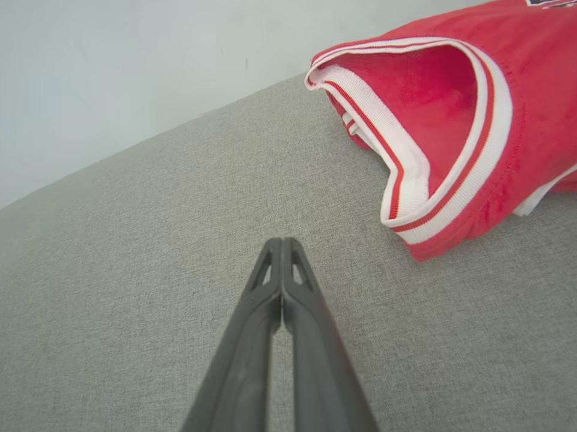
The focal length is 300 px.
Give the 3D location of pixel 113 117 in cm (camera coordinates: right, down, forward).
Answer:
(-35.6, -20.0, 59.6)

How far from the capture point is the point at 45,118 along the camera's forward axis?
587 millimetres

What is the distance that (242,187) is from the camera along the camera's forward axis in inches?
9.89

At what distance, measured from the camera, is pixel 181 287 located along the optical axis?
210 millimetres

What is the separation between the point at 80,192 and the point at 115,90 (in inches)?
11.01

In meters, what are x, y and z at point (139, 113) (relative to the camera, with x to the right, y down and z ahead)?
(-0.302, -0.208, 0.592)

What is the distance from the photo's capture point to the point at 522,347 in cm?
12.9

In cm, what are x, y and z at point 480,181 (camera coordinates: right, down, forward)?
(8.9, -1.6, 13.5)

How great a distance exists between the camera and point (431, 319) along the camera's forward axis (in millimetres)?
147

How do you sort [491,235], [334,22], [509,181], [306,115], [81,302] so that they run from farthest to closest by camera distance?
1. [334,22]
2. [306,115]
3. [81,302]
4. [491,235]
5. [509,181]

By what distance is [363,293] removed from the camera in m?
0.165

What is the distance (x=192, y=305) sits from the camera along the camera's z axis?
7.83 inches

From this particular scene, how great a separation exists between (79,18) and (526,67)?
626mm

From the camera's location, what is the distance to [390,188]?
151 mm

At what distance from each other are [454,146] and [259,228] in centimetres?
13.3

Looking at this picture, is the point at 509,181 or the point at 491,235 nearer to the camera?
the point at 509,181

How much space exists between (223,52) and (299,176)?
41.1 cm

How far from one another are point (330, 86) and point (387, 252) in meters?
0.111

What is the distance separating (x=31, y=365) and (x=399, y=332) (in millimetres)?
273

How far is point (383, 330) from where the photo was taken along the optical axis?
152 millimetres

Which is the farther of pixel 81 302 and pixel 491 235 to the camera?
pixel 81 302

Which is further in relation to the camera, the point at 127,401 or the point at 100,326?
the point at 100,326

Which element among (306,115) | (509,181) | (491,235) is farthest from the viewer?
(306,115)
